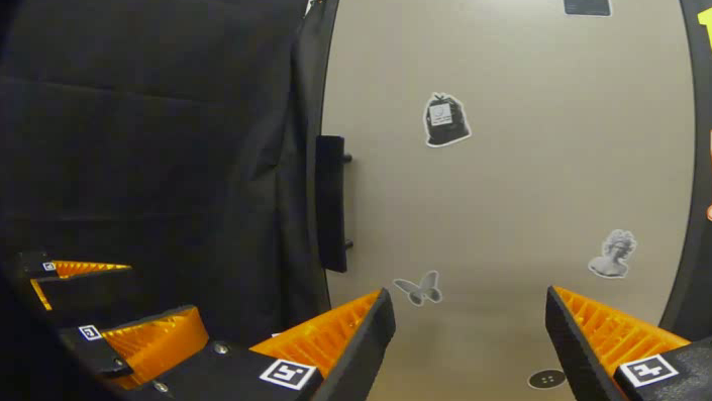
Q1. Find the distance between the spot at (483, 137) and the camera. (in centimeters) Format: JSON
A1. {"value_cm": 25.0}

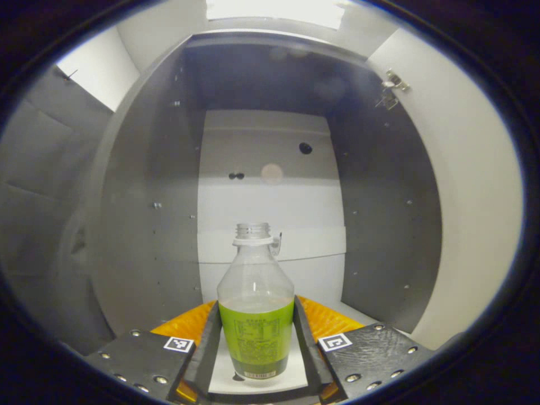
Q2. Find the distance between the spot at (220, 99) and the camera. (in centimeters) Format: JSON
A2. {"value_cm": 38.4}

